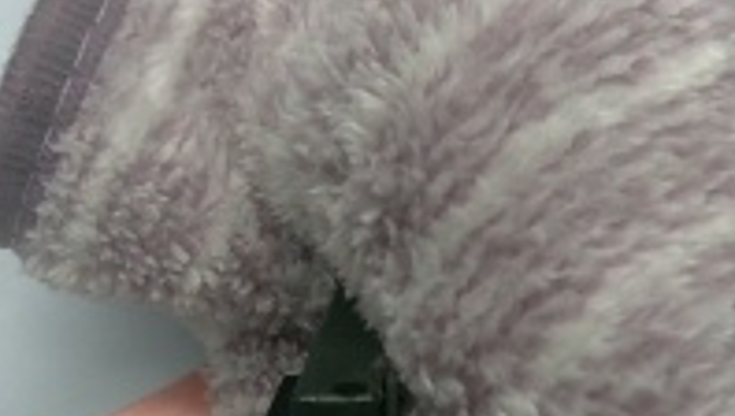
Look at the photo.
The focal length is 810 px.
Would the point at (358,139) be more than 14 cm from the camera in this shot? Return a boolean.
Answer:
False
How far is the point at (254,209) from where the picture was taken, in centimeters?
Answer:
9.2
From the camera, how far is the point at (614,68), in centimeters?
Answer:
7.1
